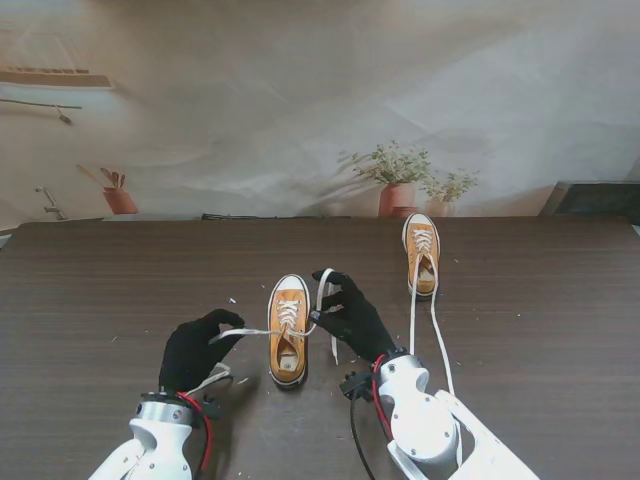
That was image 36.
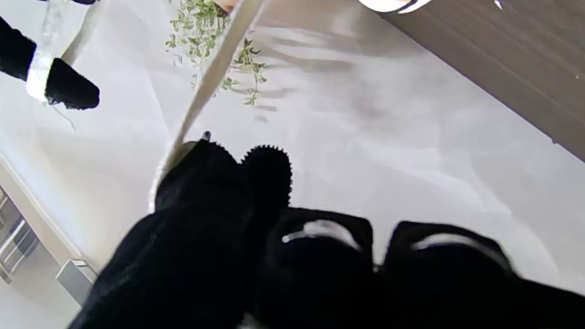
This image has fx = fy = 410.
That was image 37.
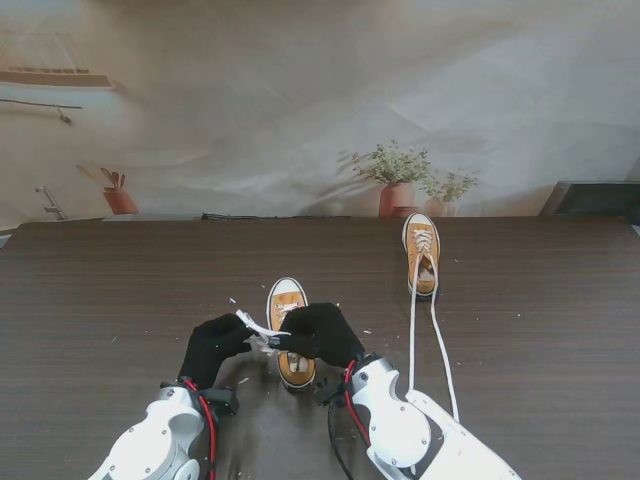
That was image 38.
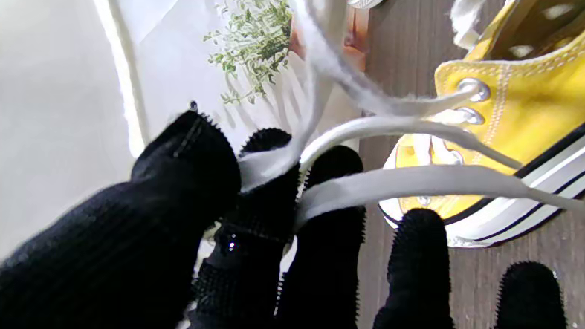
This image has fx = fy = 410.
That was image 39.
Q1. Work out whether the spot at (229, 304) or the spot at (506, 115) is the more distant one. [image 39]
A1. The spot at (506, 115), it's more distant.

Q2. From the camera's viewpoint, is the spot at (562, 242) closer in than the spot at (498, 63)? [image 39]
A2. no

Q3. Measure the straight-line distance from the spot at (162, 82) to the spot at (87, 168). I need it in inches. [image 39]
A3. Straight line: 5.5 inches.

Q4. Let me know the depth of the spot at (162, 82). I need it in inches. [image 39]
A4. About 20.3 inches.

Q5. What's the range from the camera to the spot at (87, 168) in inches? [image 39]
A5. It's 19.1 inches away.

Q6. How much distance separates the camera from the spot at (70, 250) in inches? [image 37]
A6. 25.7 inches from the camera.

